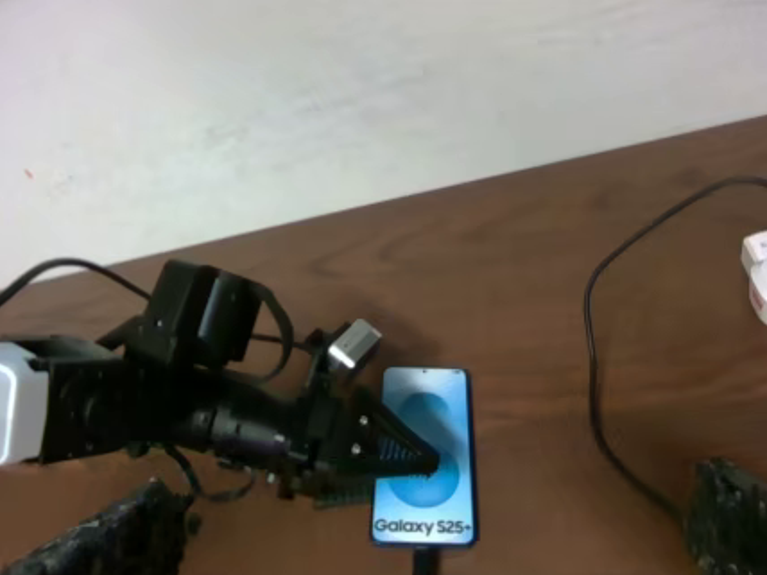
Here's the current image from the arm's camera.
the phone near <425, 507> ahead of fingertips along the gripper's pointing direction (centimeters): 25.1
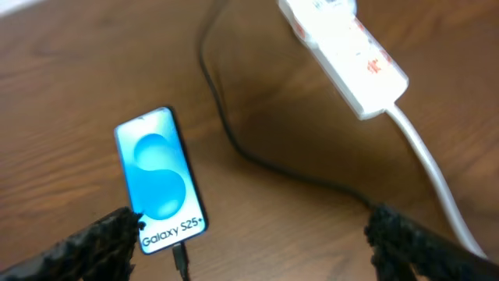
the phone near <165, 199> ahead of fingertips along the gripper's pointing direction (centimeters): 15.3
